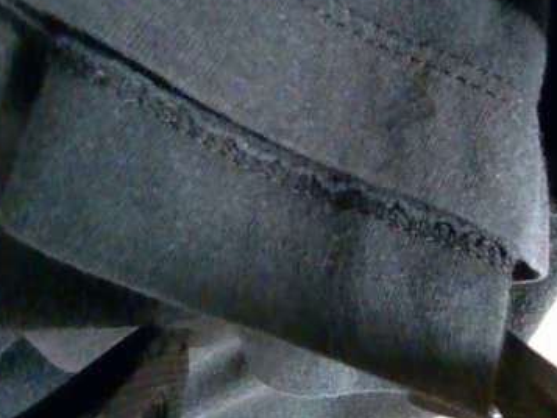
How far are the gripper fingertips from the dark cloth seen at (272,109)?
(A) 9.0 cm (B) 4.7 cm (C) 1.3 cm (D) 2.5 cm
(B)
